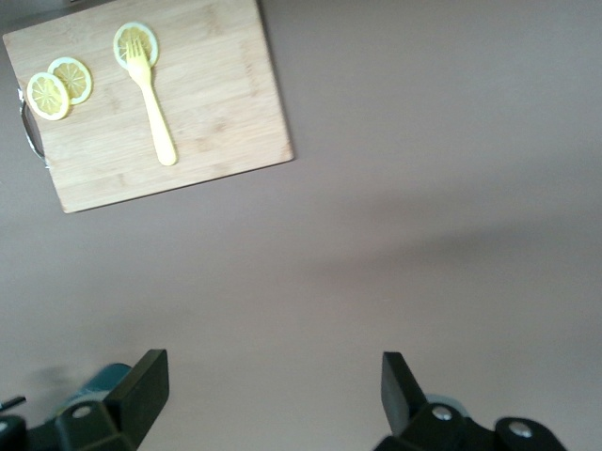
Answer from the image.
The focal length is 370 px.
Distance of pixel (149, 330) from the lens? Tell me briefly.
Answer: The estimated depth of pixel (149, 330) from the camera is 55.3 centimetres.
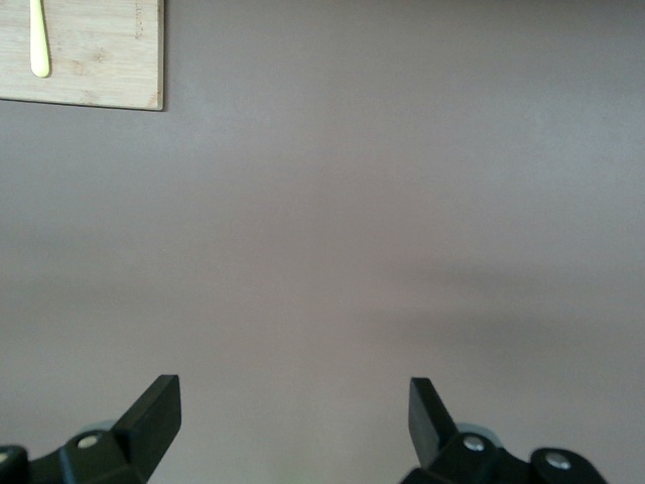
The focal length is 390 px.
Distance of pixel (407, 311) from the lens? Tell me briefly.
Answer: The estimated depth of pixel (407, 311) from the camera is 58.9 centimetres.
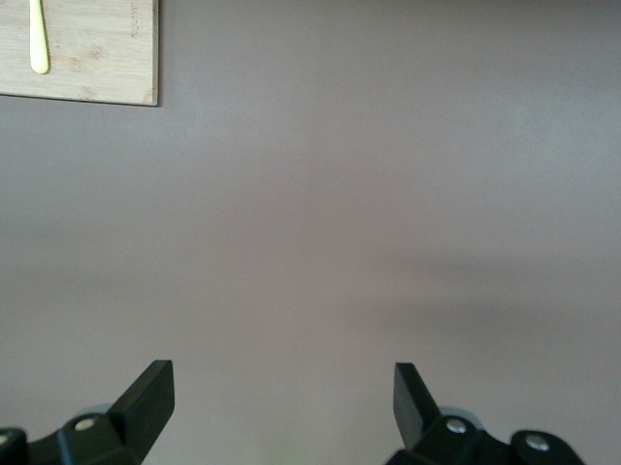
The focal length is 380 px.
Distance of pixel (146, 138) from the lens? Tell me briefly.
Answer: The estimated depth of pixel (146, 138) from the camera is 55.7 centimetres.
